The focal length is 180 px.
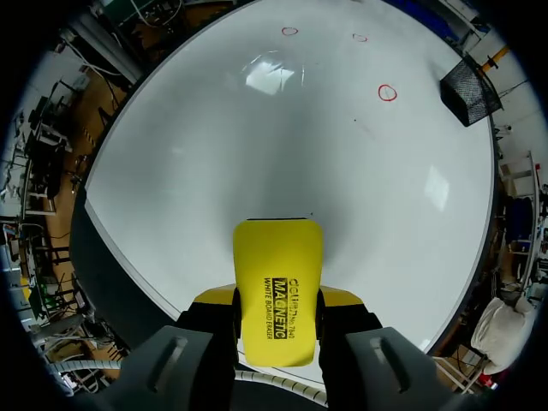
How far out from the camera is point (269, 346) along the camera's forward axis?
0.275ft

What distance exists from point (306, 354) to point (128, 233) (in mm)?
211

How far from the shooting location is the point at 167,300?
5.83 inches

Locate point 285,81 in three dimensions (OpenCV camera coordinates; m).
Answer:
(0.007, -0.136, 0.157)

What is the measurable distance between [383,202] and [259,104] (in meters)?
0.152

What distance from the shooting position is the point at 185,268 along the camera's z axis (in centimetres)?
15.0

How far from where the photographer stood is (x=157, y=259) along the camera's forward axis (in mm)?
151

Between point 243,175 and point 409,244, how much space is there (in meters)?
0.175

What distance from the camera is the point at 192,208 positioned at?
153mm

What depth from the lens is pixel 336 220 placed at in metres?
0.148

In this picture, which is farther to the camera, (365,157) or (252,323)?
(365,157)

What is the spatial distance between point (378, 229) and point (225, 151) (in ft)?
0.514

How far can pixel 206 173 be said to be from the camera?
0.154 meters

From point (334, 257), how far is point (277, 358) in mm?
94

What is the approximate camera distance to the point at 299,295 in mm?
87

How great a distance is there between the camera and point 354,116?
0.502 ft

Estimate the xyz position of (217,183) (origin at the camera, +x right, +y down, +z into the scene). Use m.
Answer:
(-0.055, -0.023, 0.153)

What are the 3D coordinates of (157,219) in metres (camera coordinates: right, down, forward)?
(-0.123, 0.010, 0.153)

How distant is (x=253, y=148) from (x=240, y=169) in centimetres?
2.3

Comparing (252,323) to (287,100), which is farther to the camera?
(287,100)

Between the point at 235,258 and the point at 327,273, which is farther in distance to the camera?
the point at 327,273
